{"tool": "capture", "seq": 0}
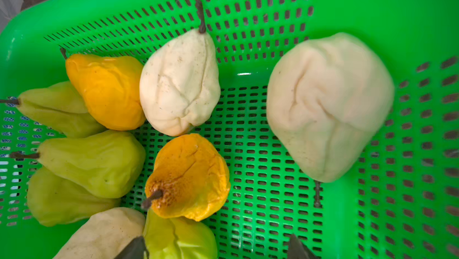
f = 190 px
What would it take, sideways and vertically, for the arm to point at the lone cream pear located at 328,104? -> Right: 6.5 cm, up: 5.6 cm
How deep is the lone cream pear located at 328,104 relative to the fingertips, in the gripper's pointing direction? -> 4.3 cm
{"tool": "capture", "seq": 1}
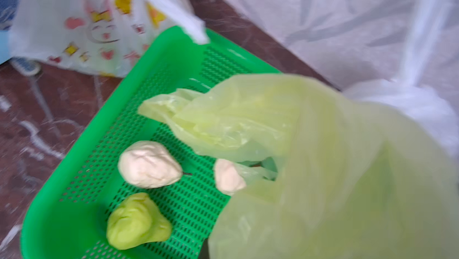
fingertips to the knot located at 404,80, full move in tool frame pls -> Right: 24.2 cm, up: 4.4 cm, forward: 18.4 cm
